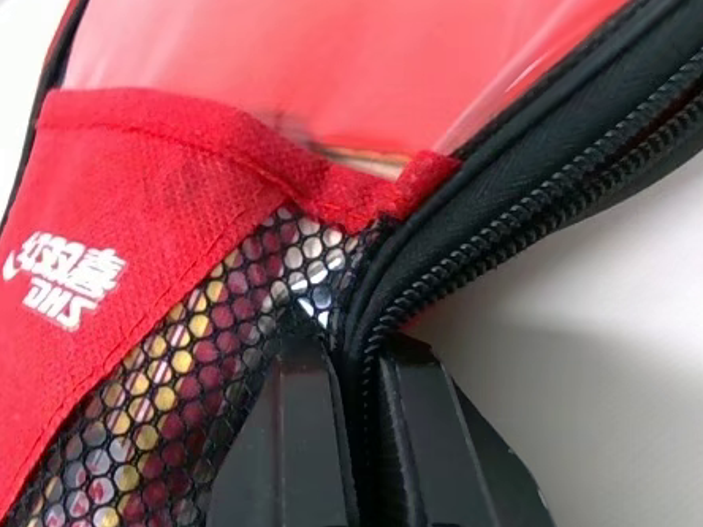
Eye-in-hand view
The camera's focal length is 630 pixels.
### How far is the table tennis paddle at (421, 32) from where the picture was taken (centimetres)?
~10.9 cm

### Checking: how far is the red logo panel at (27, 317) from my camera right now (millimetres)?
~106 mm

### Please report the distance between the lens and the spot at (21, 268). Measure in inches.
~4.4 in

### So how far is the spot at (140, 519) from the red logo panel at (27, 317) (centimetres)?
~4.4 cm

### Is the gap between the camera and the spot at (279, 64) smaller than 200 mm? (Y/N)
Y

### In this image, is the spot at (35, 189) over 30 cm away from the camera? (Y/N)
N

